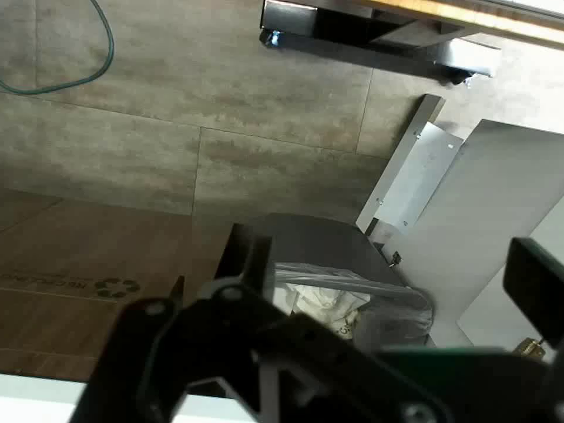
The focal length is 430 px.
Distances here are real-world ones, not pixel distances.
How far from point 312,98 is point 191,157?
0.397 meters

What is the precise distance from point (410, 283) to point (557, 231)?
0.381m

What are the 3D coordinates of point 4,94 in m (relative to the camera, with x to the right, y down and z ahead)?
(-0.765, -0.325, 1.242)

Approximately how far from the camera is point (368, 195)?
1.330m

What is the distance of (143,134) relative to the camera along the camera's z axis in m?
1.276

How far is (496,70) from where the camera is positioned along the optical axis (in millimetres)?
1204

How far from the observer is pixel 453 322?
78.3 centimetres

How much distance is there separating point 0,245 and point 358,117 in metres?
0.933

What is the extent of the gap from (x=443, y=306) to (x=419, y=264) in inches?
7.05

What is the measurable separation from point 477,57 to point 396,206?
43.9 cm

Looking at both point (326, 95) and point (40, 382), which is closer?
point (40, 382)

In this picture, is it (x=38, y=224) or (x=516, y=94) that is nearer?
(x=38, y=224)

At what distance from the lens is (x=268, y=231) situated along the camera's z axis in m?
1.181

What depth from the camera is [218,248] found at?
3.556 ft

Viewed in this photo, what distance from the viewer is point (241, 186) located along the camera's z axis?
1324mm

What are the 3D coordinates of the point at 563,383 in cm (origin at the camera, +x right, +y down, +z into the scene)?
(4.9, 3.0, 7.2)

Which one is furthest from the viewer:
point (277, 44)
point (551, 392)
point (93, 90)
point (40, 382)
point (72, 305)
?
point (93, 90)

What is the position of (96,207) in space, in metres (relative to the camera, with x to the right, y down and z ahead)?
(-0.531, -0.013, 1.273)

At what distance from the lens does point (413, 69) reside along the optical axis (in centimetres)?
119.5

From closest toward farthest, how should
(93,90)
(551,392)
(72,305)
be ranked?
(551,392)
(72,305)
(93,90)

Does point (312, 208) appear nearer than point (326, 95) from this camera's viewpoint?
No

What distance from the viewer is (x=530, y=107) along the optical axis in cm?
124.7

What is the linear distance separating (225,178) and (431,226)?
0.619 m
